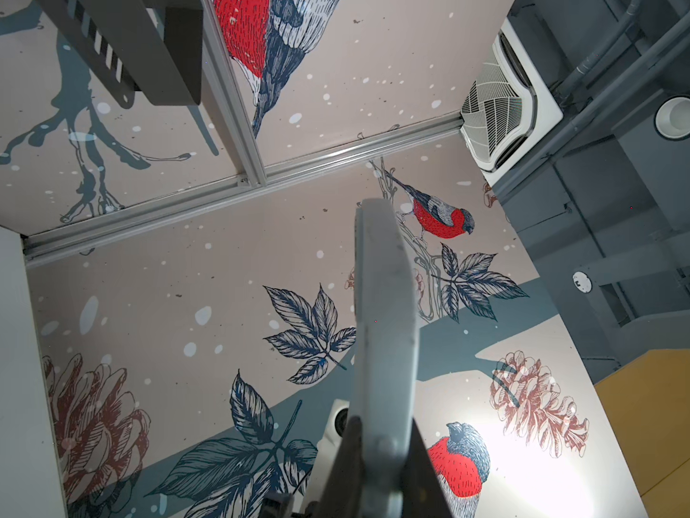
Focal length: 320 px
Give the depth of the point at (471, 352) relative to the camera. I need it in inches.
26.0 inches
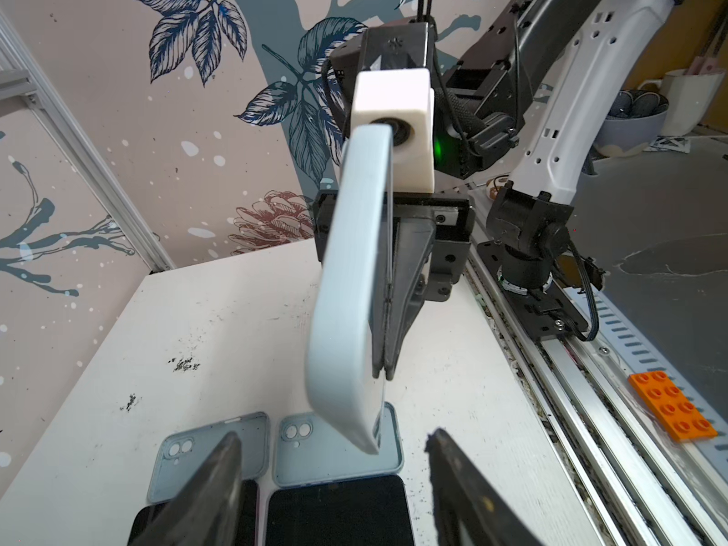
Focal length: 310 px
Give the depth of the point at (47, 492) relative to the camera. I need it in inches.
14.7 inches
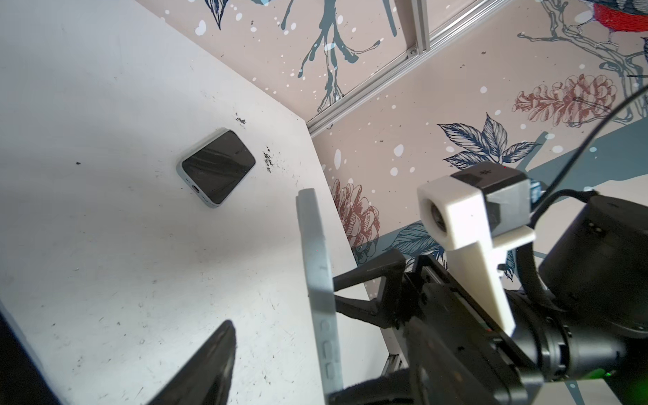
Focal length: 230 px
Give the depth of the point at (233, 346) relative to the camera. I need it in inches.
3.7 inches
